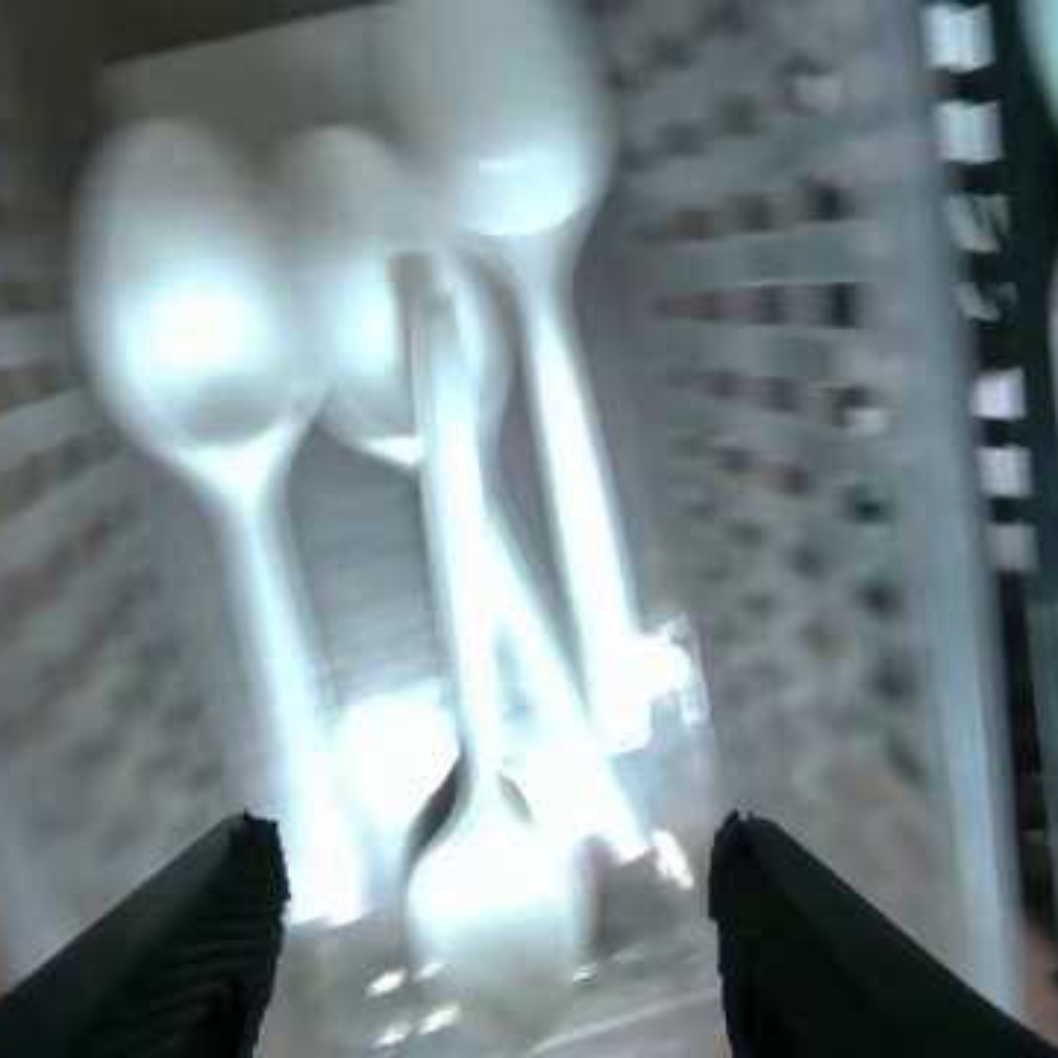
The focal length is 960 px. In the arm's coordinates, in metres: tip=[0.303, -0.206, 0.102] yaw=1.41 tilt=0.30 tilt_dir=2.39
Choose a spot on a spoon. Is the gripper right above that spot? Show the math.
Spoon: at (207, 383)
Going straight down, the gripper lands at: (391, 589)
Error right in the picture ≈ -0.035 m
Error up in the picture ≈ 0.043 m
Picture right, in the arm's axes = (cos(yaw), sin(yaw)) = (cos(1.41), sin(1.41)) = (0.160, 0.987)
Picture up, in the arm's axes = (-sin(yaw), cos(yaw)) = (-0.987, 0.160)
Move = error right × picture right + error up × picture up = -0.035 × (0.160, 0.987) + 0.043 × (-0.987, 0.160) = (-0.048, -0.028) m
Target = tip + move = (0.303, -0.206) + (-0.048, -0.028) = (0.255, -0.234) m
Length of the move = √((-0.048)² + (-0.028)²) = 0.056 m
Lined up (within 0.02 m)? 0.056 ≥ 0.02, so no
